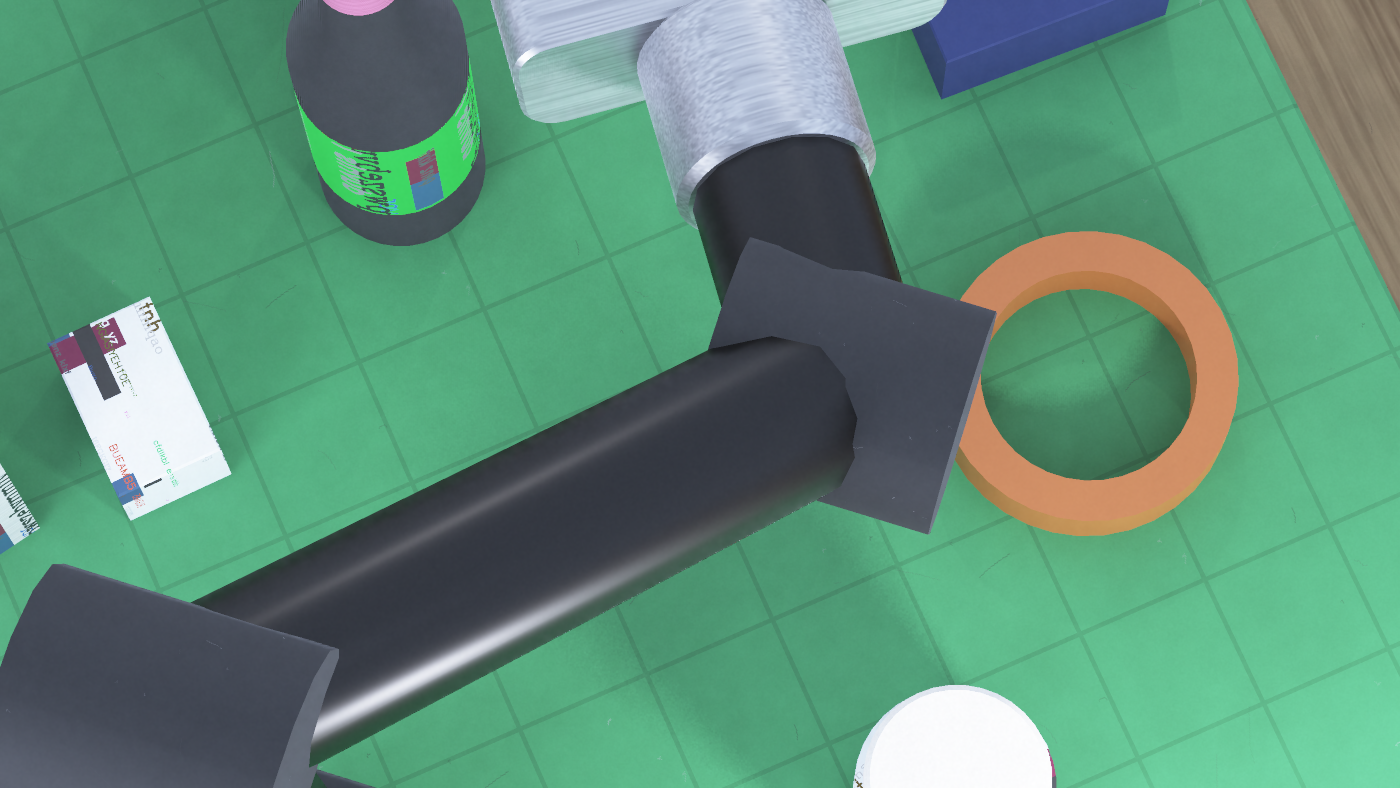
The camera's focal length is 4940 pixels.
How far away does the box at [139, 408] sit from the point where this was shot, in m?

1.72

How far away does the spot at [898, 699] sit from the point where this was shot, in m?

1.73

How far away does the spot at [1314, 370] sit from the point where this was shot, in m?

1.76

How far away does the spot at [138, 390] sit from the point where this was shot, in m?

1.72

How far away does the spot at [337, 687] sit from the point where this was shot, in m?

1.26

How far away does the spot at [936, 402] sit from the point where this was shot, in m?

1.39

